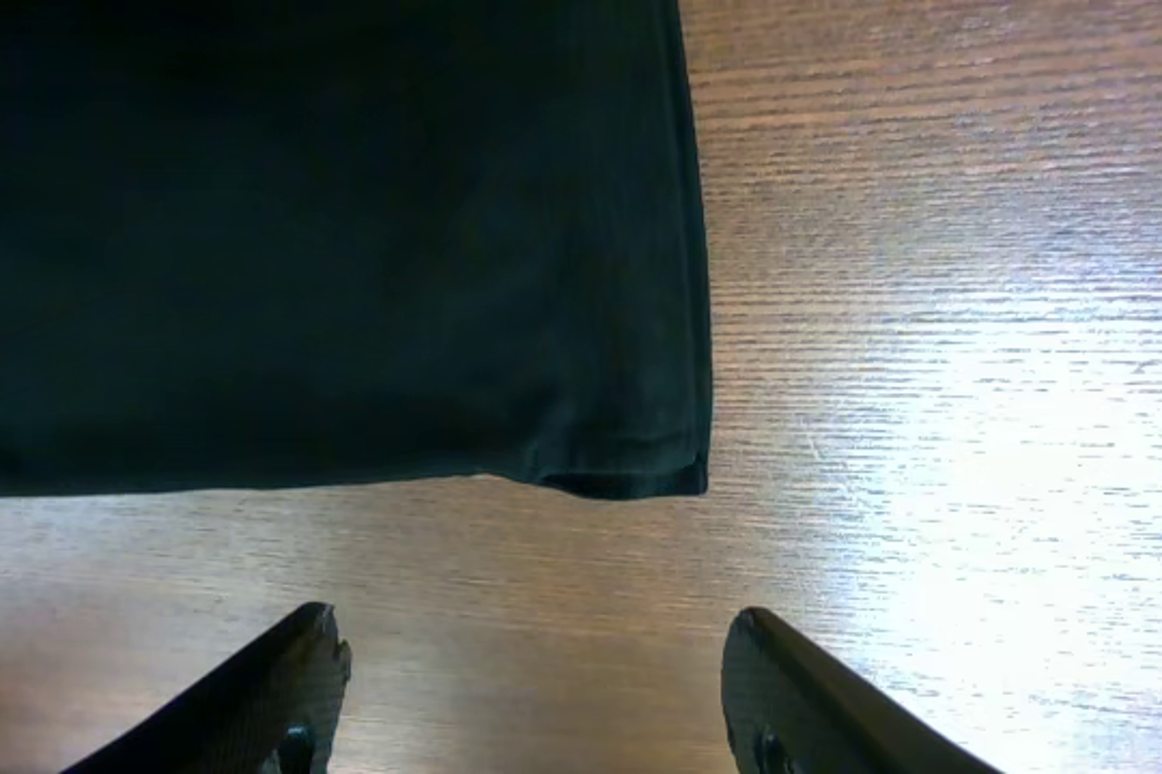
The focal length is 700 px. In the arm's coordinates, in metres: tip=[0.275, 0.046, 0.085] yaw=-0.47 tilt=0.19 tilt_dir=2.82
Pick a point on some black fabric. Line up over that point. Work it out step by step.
Black fabric: at (276, 244)
Spot straight below the gripper: (602, 361)
Offset right in the picture ≈ -0.087 m
Offset up in the picture ≈ 0.025 m
Picture right, in the arm's axes = (cos(yaw), sin(yaw)) = (cos(-0.47), sin(-0.47)) = (0.892, -0.453)
Picture up, in the arm's axes = (-sin(yaw), cos(yaw)) = (0.453, 0.892)
Move = offset right × picture right + offset up × picture up = -0.087 × (0.892, -0.453) + 0.025 × (0.453, 0.892) = (-0.066, 0.062) m
Goal = tip + move = (0.275, 0.046) + (-0.066, 0.062) = (0.209, 0.108) m
Distance to move = √((-0.066)² + 0.062²) = 0.091 m
Lined up already (within 0.02 m)? 0.091 ≥ 0.02, so no
